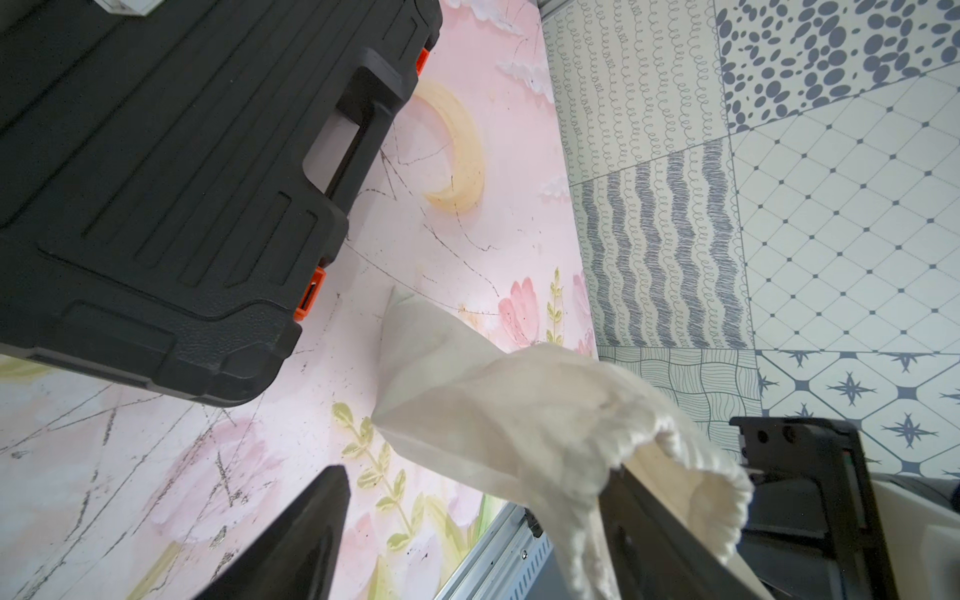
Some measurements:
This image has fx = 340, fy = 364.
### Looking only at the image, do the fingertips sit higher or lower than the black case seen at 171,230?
Lower

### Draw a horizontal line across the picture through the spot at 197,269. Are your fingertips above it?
No

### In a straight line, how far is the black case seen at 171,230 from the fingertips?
Approx. 17.5 cm

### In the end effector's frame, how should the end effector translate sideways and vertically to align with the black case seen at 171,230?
Left 14.3 cm, up 4.0 cm

